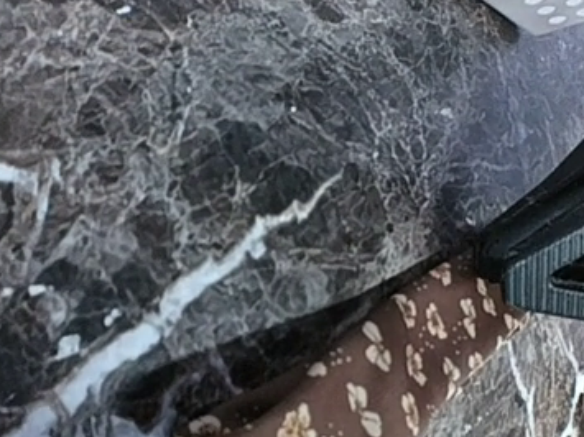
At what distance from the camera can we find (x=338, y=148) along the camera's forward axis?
153 millimetres

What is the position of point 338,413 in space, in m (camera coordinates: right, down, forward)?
(0.010, 0.040, 0.112)

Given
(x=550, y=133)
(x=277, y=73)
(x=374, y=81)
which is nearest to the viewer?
(x=277, y=73)

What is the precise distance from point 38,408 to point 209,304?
0.04 meters

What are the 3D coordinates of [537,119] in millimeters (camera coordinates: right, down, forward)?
(125, -52, 267)

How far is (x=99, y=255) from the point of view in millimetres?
101

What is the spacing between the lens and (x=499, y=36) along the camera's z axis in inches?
9.99

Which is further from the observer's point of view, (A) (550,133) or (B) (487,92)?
(A) (550,133)

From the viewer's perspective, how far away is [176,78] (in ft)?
0.40

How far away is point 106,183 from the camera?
105 mm

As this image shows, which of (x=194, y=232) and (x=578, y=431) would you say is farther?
(x=578, y=431)

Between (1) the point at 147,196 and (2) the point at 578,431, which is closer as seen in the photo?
(1) the point at 147,196

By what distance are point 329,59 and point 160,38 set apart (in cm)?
5.6

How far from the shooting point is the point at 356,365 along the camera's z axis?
123mm

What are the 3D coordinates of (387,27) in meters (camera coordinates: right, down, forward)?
(0.032, -0.065, 0.183)

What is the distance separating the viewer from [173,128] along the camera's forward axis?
118 mm

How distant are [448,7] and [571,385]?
187mm

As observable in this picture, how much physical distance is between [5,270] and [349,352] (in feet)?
0.24

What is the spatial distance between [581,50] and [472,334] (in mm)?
307

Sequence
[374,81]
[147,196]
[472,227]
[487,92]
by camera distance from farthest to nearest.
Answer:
[487,92] → [472,227] → [374,81] → [147,196]

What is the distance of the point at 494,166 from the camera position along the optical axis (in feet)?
0.72

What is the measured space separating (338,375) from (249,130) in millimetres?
60

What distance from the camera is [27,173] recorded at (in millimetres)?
94
